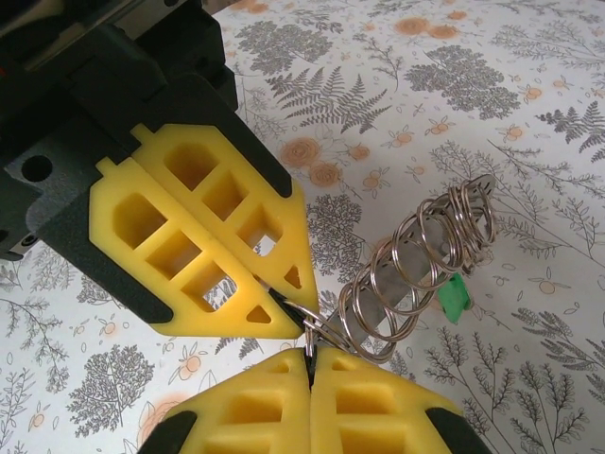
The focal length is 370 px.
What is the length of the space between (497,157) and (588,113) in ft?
0.310

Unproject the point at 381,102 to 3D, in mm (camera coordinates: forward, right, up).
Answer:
(379, 78, 128)

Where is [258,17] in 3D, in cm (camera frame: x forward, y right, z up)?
(54.0, -6.9, 30.8)

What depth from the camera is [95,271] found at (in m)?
0.081

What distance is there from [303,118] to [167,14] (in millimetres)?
292

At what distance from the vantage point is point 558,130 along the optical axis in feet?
1.038

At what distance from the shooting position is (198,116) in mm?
89

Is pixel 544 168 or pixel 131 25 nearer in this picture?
pixel 131 25

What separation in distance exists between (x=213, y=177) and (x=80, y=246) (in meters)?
0.033

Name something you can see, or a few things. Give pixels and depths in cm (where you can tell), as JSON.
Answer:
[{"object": "keyring", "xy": [416, 270]}, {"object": "flowered table", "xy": [529, 113], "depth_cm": 33.3}, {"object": "green key", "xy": [456, 296], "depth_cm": 23.0}]

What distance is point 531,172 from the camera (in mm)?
297

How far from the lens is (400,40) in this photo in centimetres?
43.8

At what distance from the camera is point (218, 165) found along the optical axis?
9.1cm

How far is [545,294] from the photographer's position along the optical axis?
24.0 cm

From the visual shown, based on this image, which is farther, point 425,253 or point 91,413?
point 91,413

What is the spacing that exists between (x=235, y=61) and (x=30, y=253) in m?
0.323

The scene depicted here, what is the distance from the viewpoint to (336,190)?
1.062ft

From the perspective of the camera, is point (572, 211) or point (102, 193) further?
point (572, 211)
